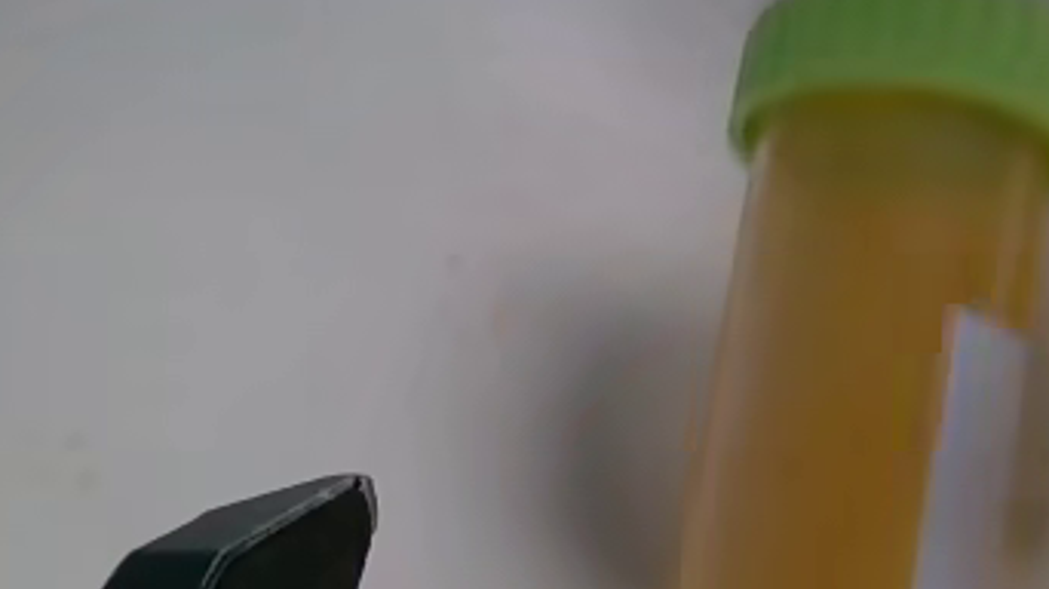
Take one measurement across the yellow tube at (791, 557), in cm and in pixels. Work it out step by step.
Actual span ≈ 2.8 cm
Endpoints: (686, 542), (980, 585)
Span in the image = sqrt((980 - 686)^2 + (585 - 542)^2) = 297 px
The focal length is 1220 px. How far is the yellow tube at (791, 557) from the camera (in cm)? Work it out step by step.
Distance from the camera = focal length * actual span / span in the image = 1220 * 2.8 / 297 = 11.5 cm
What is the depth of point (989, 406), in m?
0.117
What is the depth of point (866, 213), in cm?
11.8
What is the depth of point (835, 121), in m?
0.121
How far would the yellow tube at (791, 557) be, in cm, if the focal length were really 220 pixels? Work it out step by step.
Distance from the camera = focal length * actual span / span in the image = 220 * 2.8 / 297 = 2.1 cm
